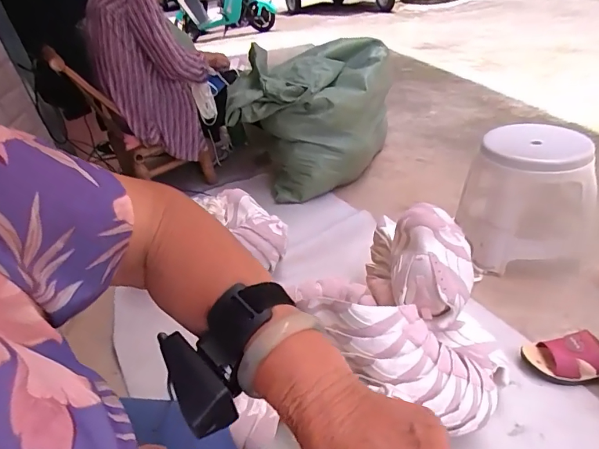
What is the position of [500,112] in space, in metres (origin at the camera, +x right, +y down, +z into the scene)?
(0.925, -0.518, 1.957)

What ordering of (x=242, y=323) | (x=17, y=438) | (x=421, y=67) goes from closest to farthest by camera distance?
(x=17, y=438) → (x=242, y=323) → (x=421, y=67)

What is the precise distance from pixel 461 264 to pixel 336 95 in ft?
2.655

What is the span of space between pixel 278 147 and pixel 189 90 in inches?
14.61

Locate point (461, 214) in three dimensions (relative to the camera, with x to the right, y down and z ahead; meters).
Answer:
(0.453, -0.027, 1.185)

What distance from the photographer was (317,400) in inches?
9.48

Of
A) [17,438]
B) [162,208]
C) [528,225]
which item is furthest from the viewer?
[528,225]

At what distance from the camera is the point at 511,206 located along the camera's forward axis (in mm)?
1028

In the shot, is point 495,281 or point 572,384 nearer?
point 572,384

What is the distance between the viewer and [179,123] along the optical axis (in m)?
1.460

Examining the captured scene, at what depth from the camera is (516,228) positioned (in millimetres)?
1024

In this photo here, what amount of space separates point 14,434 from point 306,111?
4.053 feet

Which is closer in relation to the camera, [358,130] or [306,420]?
[306,420]

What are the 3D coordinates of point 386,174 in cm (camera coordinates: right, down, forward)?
(32.5, -18.5, 157.9)

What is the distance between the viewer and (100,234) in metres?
0.264

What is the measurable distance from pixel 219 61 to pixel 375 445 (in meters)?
1.538

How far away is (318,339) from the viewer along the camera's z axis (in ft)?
0.888

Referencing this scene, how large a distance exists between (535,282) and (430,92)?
1.689m

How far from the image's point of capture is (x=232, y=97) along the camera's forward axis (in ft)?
4.399

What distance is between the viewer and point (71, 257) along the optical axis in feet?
0.817

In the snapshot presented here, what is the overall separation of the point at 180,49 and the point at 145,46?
0.360ft

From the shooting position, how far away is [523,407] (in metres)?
0.781

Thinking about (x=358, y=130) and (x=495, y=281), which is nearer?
(x=495, y=281)
